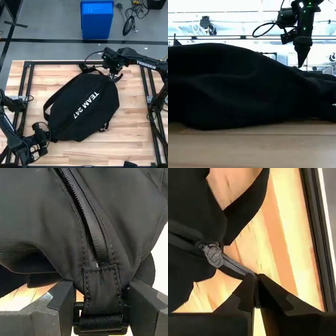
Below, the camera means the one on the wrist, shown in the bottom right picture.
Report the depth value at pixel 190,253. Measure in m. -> 0.226 m
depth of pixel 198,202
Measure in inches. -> 8.5 in
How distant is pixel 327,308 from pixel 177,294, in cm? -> 30.3 cm
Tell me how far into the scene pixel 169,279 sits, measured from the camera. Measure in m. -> 0.227 m
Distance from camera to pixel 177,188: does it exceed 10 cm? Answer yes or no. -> Yes
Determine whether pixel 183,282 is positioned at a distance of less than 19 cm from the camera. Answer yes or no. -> No
